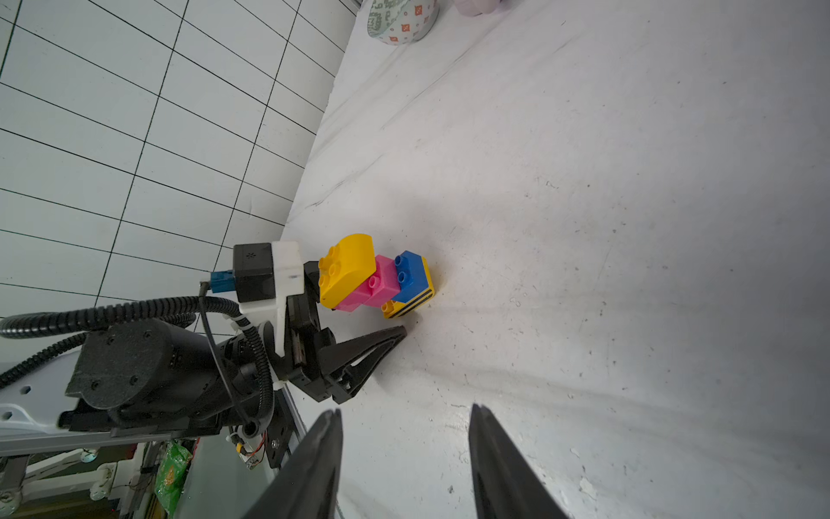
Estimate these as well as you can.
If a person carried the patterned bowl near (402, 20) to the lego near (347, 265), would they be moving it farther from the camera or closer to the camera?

closer

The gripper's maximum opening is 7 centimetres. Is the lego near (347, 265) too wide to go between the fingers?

nope

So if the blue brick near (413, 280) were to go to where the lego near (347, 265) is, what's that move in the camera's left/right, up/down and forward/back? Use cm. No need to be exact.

5 centimetres to the left, 1 centimetre up and 2 centimetres back

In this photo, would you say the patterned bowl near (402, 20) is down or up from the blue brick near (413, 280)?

up

